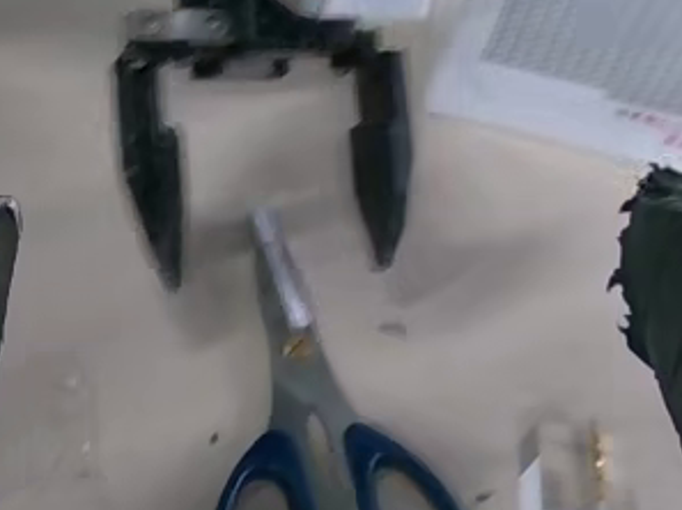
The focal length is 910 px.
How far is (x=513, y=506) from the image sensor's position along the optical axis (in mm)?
290

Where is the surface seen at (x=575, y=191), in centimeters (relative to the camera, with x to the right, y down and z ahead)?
(9.5, -2.7, 38.3)

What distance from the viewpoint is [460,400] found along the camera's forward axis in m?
0.307

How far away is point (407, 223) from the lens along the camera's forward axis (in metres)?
0.350

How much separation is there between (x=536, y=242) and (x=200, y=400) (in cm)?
14.9

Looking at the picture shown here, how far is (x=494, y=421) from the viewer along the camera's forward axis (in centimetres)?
30.6

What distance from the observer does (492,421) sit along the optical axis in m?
0.305

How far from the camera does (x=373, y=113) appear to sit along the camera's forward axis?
310mm

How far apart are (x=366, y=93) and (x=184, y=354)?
0.108 m

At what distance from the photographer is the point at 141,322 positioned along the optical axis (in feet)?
0.971

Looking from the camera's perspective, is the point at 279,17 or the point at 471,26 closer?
the point at 279,17

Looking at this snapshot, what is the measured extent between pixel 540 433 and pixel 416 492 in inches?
1.78

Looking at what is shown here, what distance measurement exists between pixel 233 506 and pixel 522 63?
209 millimetres

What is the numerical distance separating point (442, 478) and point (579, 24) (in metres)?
0.179

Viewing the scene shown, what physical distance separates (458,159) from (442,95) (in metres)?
0.029

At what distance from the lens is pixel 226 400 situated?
28.7 cm

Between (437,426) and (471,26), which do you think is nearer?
(437,426)

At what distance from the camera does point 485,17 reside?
1.159 feet

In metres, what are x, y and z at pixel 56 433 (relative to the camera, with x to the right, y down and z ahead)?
(-0.085, 0.053, 0.267)

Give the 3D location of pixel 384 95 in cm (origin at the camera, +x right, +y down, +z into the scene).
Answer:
(1.5, -5.5, 30.9)

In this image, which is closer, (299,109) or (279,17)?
(279,17)
